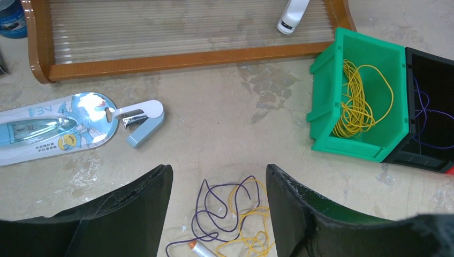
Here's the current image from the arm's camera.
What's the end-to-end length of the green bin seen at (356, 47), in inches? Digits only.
7.3
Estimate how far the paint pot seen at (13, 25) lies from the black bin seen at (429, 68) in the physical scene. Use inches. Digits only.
24.7
